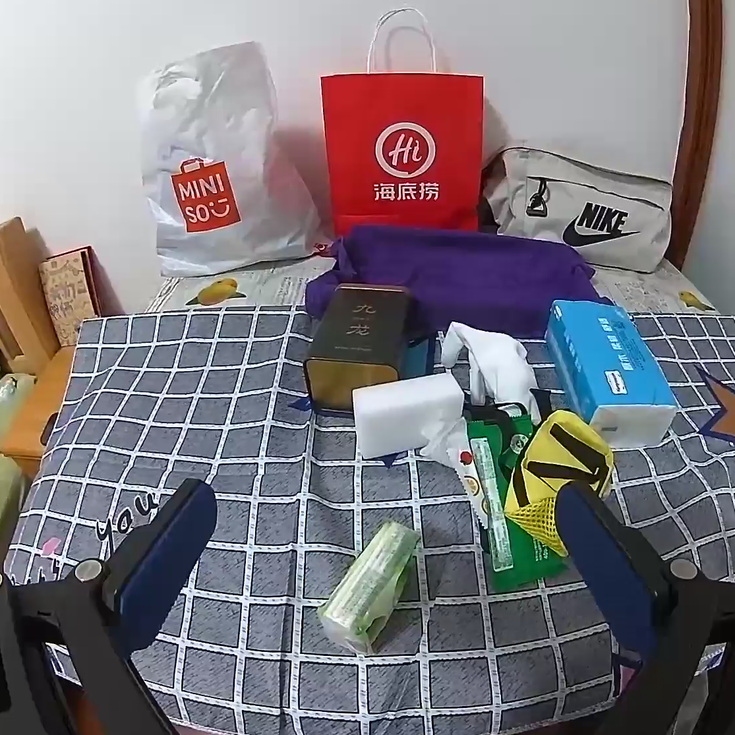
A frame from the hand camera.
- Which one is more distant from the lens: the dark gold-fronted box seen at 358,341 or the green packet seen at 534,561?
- That would be the dark gold-fronted box.
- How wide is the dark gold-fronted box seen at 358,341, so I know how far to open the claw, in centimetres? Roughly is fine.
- 8 cm, roughly.
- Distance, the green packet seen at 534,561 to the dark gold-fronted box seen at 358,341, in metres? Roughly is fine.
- I'd say 0.22 m.
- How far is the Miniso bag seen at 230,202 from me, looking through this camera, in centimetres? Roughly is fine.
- 47 cm or so.
